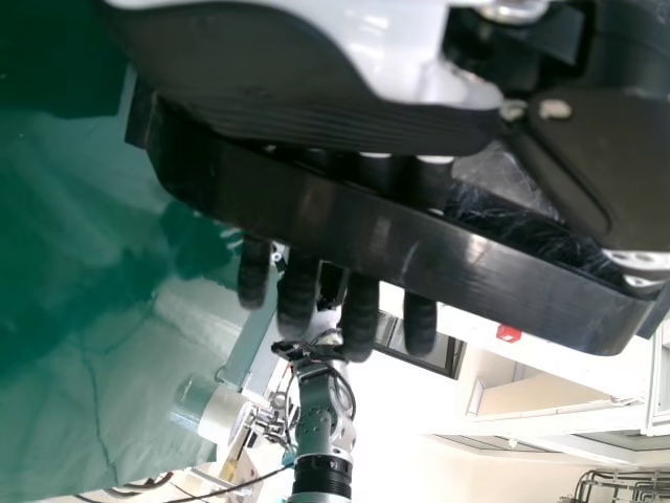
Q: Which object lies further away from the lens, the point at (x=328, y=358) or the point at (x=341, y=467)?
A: Looks like the point at (x=328, y=358).
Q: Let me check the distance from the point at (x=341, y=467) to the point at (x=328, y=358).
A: Roughly 12.4 cm in a straight line.
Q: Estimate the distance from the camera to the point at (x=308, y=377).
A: The point at (x=308, y=377) sits about 42.6 cm away.
